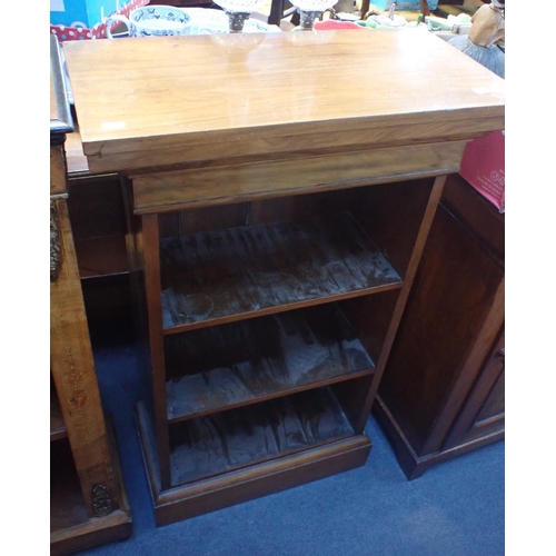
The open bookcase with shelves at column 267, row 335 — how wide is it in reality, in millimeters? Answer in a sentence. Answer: The physical width of the open bookcase with shelves at column 267, row 335 comes out to 574 mm.
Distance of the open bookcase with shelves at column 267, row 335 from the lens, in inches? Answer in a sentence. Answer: The open bookcase with shelves at column 267, row 335 sits 71.1 in from the camera.
